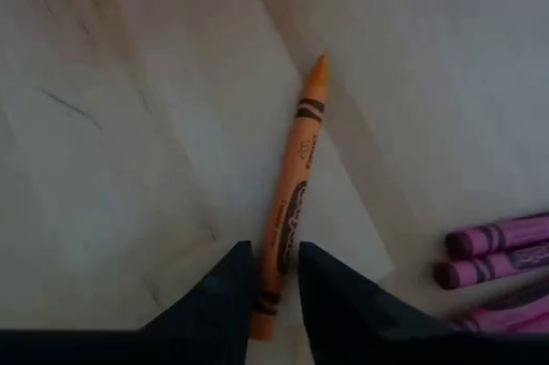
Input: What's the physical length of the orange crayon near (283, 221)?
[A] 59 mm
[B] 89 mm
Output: B
